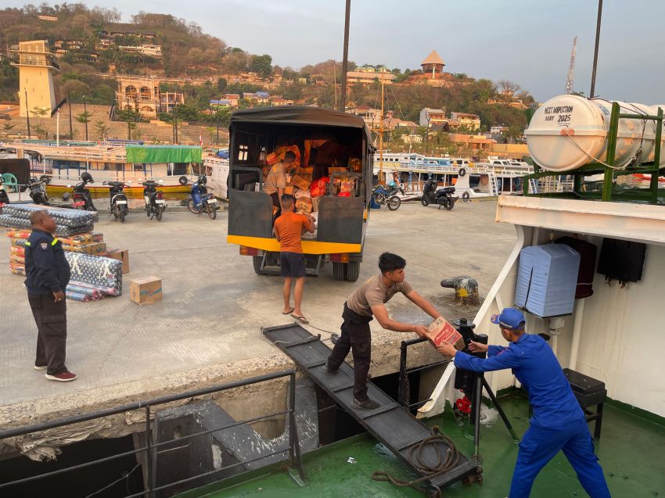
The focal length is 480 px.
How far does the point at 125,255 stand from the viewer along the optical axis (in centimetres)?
799

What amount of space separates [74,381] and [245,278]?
3937 millimetres

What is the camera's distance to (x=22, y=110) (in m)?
74.8

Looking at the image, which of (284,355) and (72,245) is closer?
(284,355)

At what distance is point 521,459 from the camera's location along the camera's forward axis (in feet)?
10.9

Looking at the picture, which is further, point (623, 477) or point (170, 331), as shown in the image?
point (170, 331)

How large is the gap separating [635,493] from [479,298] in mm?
3872

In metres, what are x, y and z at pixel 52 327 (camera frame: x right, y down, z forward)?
(-2.58, 0.73, 4.41)

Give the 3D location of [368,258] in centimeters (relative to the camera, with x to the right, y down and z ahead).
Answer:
(76, 20, 1020)

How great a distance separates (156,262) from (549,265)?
6.83m

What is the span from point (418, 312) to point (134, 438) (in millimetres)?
4078

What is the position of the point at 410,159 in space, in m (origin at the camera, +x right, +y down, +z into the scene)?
(5.85, -6.71, 36.09)

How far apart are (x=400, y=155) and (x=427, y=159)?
317 centimetres

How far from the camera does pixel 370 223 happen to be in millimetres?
14688

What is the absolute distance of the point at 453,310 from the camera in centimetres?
708

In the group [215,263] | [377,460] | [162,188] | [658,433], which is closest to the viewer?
[377,460]

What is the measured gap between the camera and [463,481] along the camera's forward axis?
3801mm

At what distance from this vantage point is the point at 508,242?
493 inches

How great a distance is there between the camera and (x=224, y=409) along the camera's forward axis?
15.1 ft

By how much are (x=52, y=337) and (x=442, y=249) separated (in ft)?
28.2

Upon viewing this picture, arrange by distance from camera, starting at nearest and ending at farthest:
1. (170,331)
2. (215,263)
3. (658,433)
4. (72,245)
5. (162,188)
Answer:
(658,433) < (170,331) < (72,245) < (215,263) < (162,188)

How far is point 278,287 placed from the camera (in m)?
7.82

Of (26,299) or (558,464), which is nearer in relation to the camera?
(558,464)
